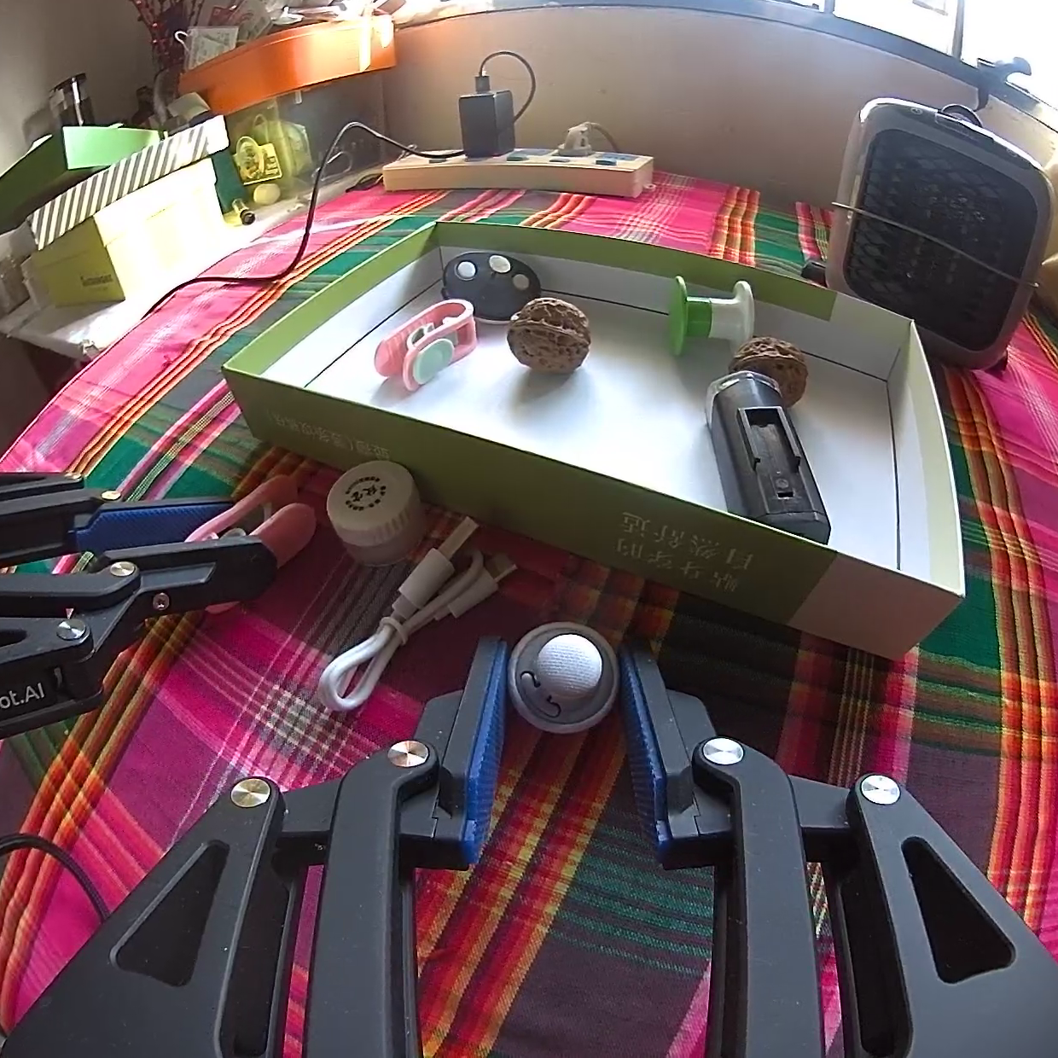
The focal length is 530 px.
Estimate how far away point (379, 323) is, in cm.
23.1
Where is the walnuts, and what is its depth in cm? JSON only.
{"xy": [549, 334], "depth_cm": 18.3}
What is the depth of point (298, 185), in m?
0.465
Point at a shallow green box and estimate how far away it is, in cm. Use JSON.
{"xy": [545, 470], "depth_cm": 12.4}
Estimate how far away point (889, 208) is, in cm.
18.6
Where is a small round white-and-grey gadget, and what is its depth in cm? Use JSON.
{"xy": [562, 677], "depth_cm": 9.8}
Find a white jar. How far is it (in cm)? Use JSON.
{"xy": [376, 513], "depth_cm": 13.7}
